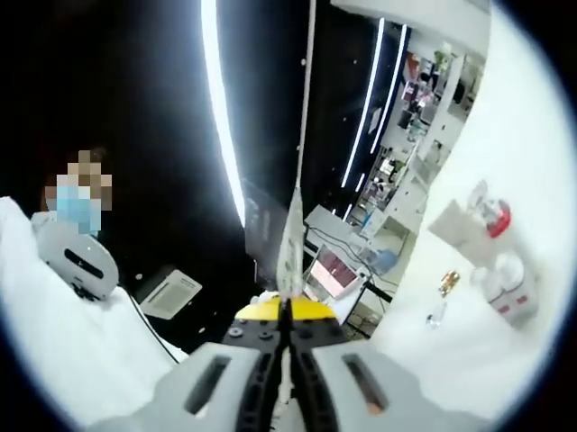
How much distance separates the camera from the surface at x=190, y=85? 128 centimeters
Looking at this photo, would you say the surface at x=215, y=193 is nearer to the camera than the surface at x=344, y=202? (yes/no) yes
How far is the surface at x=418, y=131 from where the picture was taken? 351 centimeters
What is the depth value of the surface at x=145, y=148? 131 centimeters
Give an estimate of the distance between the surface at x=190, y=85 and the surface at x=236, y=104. 62 centimeters
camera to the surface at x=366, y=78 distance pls 331 centimeters
